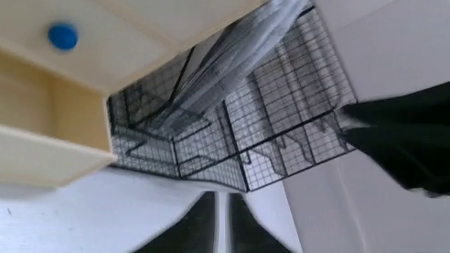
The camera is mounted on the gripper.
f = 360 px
Does the blue knob near (63, 36) surpass 4 cm in width? Write 1 for yes and 0 for no.
Answer:
0
Please identify which of the drawer box near (10, 111) and the blue knob near (63, 36) is nearest the camera.
Answer:
blue knob
